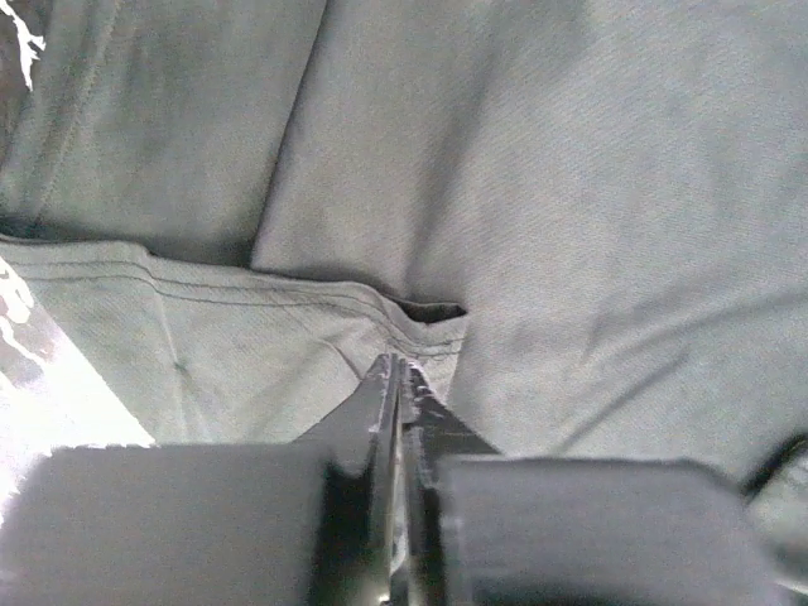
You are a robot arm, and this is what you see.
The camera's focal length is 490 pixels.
Question: Which way should I jog the tool to line it up with the black cloth at column 568, row 190, left or right? Tell me briefly.
Answer: Right, as far as I can tell.

Question: Along the gripper's forward direction, how far do the fingertips have left to the black cloth at column 568, row 190? Round it. Tell me briefly.
Answer: 6 cm from the fingertips.

